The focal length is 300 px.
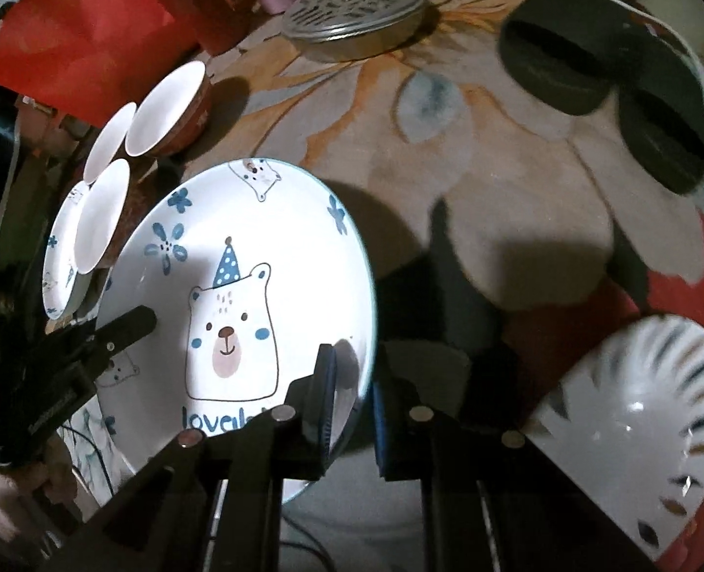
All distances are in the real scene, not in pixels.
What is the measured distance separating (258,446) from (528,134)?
0.790 ft

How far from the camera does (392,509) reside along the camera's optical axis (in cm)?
15.5

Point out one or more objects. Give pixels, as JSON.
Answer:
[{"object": "steamer rack", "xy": [352, 8]}]

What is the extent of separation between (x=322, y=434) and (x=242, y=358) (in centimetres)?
9.9

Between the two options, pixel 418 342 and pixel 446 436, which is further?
pixel 418 342

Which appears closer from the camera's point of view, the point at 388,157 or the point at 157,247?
the point at 157,247

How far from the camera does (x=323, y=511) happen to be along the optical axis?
0.544 ft

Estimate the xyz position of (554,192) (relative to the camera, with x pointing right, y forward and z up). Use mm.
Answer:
(136, 162, 63)

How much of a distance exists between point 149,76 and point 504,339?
0.558m

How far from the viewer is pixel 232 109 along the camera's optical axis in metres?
0.267

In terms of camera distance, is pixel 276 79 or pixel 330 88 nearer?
pixel 330 88

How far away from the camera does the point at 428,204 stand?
0.611ft

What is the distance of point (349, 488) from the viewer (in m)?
0.165

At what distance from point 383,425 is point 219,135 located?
30.8 cm

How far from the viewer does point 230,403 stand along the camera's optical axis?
15.1cm

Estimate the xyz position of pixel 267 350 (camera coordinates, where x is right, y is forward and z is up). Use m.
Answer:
(-0.045, 0.152, -0.034)

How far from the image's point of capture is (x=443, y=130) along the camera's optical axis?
193 millimetres

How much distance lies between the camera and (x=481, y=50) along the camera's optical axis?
0.196m
